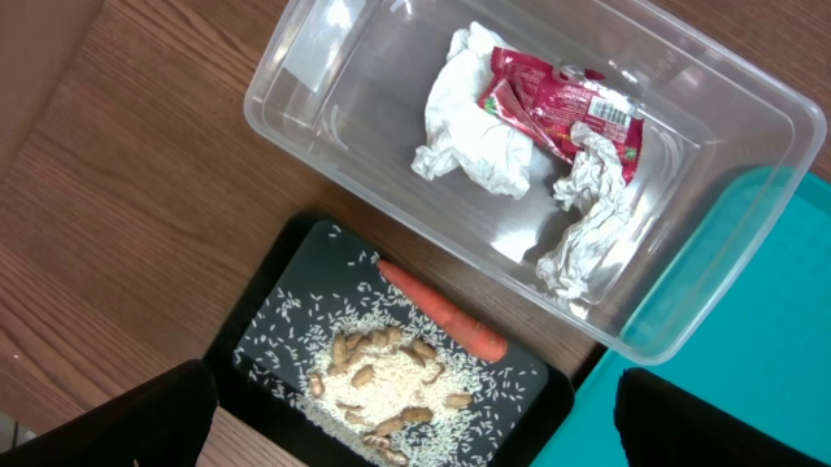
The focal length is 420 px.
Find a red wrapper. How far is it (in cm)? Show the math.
Location: (543, 99)
Endpoints: (488, 86), (641, 137)
Size in the image = sqrt((641 - 488)**2 + (137 - 86)**2) = 161 px
True size ~ 12.2 cm
Distance from the camera = focal length * true size / size in the image = 420 * 12.2 / 161 = 31.8 cm
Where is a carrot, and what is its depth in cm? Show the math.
Location: (481, 341)
Endpoints: (383, 275), (502, 355)
Size in the image = sqrt((502 - 383)**2 + (355 - 275)**2) = 143 px
True size ~ 11.9 cm
Distance from the camera = focal length * true size / size in the image = 420 * 11.9 / 143 = 35.0 cm
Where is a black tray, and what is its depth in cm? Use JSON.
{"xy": [318, 263], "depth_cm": 37.3}
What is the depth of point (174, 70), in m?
0.373
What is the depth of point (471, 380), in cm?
37.1
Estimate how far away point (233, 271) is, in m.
0.382
